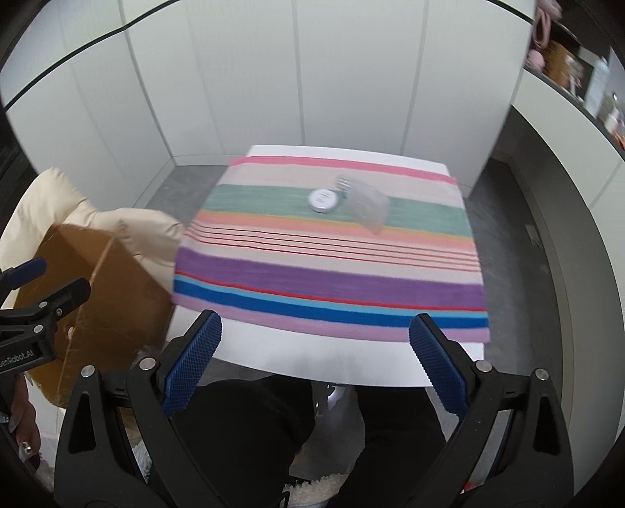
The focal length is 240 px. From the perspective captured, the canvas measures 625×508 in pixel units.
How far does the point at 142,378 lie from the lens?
5.7 cm

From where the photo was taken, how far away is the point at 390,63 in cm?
67.8

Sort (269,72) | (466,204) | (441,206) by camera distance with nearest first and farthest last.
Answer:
(441,206)
(269,72)
(466,204)

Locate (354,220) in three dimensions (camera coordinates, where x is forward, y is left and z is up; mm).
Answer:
(466, -79, 50)

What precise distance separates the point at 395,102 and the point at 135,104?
131.1 cm

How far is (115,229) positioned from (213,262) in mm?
280

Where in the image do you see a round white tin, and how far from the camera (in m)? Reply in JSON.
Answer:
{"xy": [322, 200], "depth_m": 0.478}

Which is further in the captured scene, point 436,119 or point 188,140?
point 188,140

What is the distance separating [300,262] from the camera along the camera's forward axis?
0.418 metres

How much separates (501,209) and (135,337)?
1623 mm

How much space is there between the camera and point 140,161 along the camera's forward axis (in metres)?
1.042

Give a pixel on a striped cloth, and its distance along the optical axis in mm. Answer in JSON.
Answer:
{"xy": [332, 274], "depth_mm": 405}

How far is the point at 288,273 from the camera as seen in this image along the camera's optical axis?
1.334 ft

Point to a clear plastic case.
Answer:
(369, 209)

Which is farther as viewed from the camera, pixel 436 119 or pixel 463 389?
pixel 436 119

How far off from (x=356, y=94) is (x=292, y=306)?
34.46 inches

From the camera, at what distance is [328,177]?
21.21 inches

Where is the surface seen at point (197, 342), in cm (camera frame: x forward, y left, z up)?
(8.5, 4.8, -4.0)

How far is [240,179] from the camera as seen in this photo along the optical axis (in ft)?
1.792

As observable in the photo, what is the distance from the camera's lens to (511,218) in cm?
104.2
